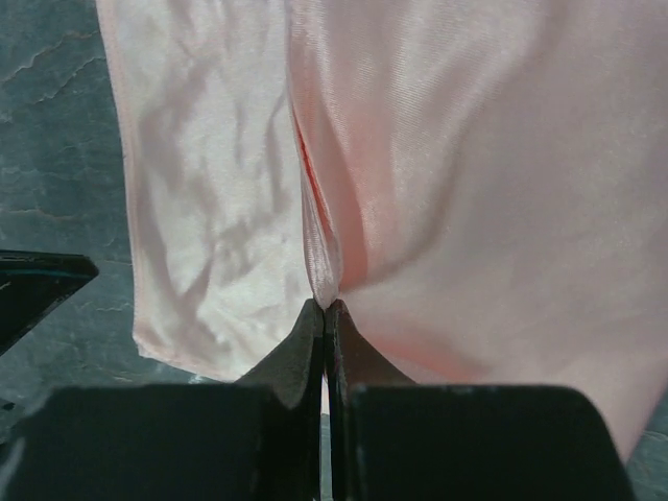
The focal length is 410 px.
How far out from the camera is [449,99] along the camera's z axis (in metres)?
0.180

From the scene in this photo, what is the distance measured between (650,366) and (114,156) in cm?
30.8

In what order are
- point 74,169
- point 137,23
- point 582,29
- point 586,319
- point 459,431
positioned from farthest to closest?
1. point 74,169
2. point 137,23
3. point 586,319
4. point 582,29
5. point 459,431

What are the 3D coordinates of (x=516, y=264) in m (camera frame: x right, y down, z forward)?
(0.087, 0.006, 0.192)

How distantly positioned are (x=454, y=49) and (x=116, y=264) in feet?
0.789

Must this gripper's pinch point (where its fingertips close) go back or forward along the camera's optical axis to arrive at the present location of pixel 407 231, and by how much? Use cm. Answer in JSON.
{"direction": "forward", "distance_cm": 4.2}

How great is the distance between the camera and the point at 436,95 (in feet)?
0.595

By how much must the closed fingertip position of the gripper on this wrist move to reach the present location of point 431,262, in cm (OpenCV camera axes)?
(4.9, -1.6, 4.5)

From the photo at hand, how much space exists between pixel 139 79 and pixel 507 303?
232 mm

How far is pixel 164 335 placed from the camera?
27.7 centimetres

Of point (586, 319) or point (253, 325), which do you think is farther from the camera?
point (253, 325)

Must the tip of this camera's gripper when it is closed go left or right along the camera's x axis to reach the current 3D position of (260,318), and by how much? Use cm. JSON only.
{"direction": "left", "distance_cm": 4.2}

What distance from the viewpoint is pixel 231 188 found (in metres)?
0.232

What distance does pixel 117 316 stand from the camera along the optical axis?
0.286 metres

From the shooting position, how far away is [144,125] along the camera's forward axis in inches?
9.33

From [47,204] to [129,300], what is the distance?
3.40 inches

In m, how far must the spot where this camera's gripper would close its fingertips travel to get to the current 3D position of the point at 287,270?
0.090

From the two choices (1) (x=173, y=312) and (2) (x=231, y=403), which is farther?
(1) (x=173, y=312)

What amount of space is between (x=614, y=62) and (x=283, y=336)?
0.688 feet

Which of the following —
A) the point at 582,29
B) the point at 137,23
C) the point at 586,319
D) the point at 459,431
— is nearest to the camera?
the point at 459,431

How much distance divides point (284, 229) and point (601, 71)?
0.162 m

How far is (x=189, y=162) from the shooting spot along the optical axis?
235 mm

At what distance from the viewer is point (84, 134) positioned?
25.1 cm

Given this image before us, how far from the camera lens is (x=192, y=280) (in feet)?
0.843

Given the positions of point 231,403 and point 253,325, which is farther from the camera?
point 253,325

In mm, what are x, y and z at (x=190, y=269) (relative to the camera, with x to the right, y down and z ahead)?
(-89, 11, 256)

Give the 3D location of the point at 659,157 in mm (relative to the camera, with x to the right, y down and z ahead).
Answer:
(132, -38, 162)
